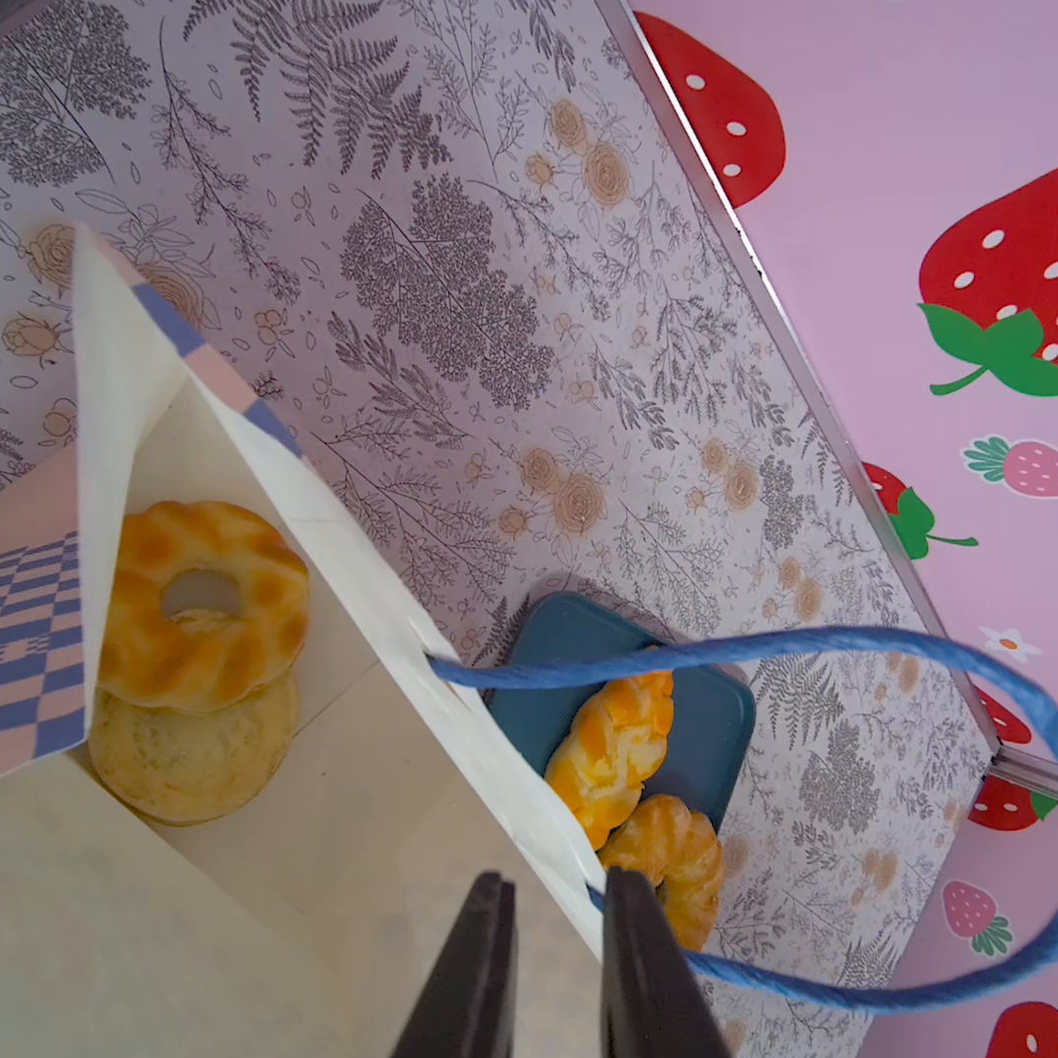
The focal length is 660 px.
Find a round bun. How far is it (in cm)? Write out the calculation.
Position in the image: (187, 662)
Edge pixels: (192, 713), (227, 503)
Size in the image = √((227 - 192)² + (713 - 503)²) = 213 px
Actual size ≈ 9.7 cm
Depth = focal length × actual size / size in the image = 660 × 9.7 / 213 = 30.1 cm
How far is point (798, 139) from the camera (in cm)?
47.0
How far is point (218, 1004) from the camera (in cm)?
25.5
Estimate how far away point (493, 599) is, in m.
0.446
